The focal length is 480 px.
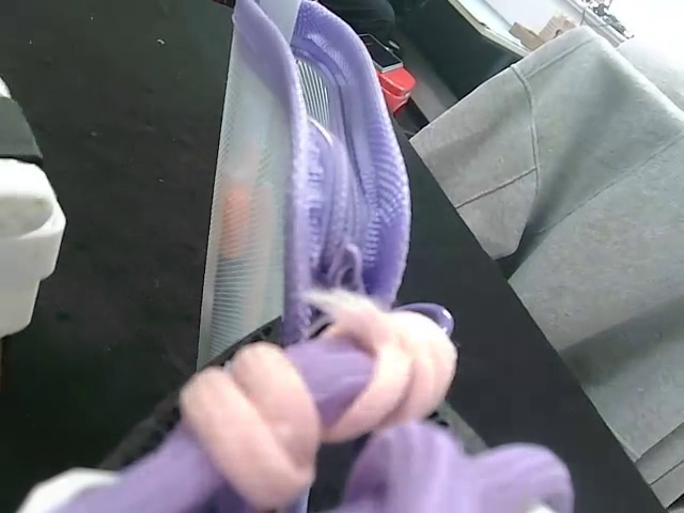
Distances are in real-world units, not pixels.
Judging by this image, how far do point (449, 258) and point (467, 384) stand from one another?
15.7cm

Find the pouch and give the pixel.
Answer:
(311, 182)

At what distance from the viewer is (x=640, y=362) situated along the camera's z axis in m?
0.643

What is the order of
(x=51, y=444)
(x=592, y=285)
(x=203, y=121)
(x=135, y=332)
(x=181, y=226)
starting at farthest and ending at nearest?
(x=592, y=285) > (x=203, y=121) > (x=181, y=226) > (x=135, y=332) > (x=51, y=444)

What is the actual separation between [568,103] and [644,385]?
386 millimetres

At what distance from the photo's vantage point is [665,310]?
0.612 meters

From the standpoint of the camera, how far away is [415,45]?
110.68 inches

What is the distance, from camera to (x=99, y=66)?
414 mm

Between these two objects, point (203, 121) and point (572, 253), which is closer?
point (203, 121)

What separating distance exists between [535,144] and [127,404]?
626 millimetres

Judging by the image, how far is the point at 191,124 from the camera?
16.93 inches

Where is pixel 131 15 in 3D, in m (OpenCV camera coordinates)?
(-0.208, -0.240, 0.493)

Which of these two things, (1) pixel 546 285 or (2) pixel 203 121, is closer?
(2) pixel 203 121

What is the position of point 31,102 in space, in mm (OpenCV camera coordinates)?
(-219, -107, 347)

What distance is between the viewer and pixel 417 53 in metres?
2.813

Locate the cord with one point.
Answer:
(322, 386)

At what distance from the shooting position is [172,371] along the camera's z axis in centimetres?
27.3

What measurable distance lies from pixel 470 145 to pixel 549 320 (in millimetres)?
277

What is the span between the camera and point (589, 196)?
64.8 cm
